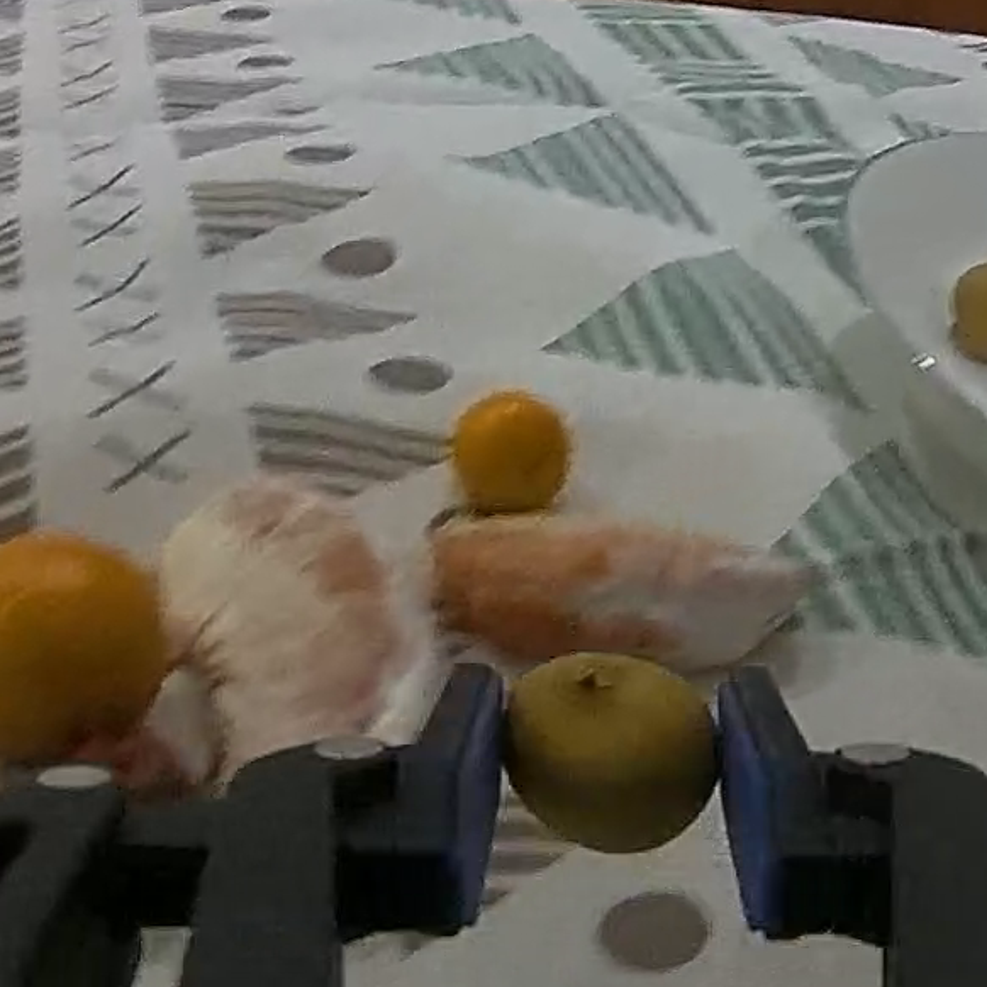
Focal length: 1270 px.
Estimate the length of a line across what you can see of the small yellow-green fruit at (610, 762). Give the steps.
Actual size: about 2.2 cm
Edges: (610, 655), (610, 853)
Size in the image = 853 - 655 = 198 px
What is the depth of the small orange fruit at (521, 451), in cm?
25.8
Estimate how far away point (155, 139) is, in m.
0.344
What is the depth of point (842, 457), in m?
0.283
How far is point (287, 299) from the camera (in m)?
0.293
